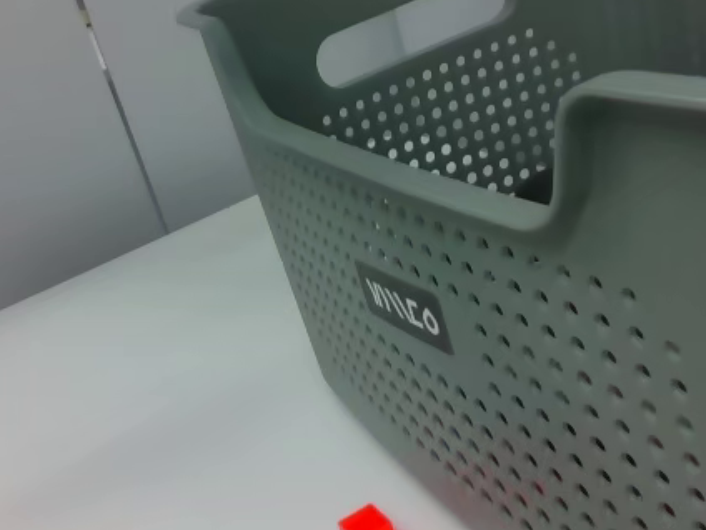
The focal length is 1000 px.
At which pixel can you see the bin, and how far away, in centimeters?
(548, 320), 25.9 centimeters

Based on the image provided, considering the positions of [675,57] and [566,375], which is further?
[675,57]

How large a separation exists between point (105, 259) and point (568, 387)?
613mm

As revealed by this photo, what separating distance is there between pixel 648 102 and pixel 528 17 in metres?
0.346

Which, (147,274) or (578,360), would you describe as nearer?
(578,360)

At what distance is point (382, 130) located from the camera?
19.69 inches

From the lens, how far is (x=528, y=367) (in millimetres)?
278

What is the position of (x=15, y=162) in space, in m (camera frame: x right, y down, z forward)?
(-0.260, -0.079, 0.767)

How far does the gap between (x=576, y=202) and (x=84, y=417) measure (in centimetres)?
37.9

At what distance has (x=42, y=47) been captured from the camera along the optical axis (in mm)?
744

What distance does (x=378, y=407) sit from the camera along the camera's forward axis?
1.326ft

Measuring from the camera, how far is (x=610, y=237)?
0.222 meters

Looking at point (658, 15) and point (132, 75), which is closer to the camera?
point (658, 15)

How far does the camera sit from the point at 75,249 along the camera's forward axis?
2.654ft

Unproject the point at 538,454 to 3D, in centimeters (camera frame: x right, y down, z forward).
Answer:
(5.3, 5.4, 29.6)

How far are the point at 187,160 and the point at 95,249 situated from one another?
10.4 cm

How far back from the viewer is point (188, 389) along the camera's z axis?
53.2cm

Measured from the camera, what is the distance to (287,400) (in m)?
0.498
